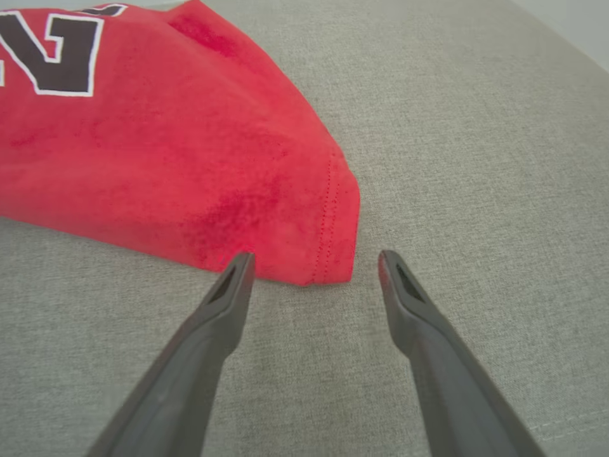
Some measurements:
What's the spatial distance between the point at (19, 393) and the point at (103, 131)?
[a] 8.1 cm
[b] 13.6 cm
b
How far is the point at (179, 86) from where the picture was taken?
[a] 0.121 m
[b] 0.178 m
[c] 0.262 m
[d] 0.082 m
b
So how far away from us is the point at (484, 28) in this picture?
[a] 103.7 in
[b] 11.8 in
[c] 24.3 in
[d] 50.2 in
b
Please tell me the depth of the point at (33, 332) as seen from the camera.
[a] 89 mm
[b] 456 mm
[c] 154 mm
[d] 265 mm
c
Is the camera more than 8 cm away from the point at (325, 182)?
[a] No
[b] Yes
b
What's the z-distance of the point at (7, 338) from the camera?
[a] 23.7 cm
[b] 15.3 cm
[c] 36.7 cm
b
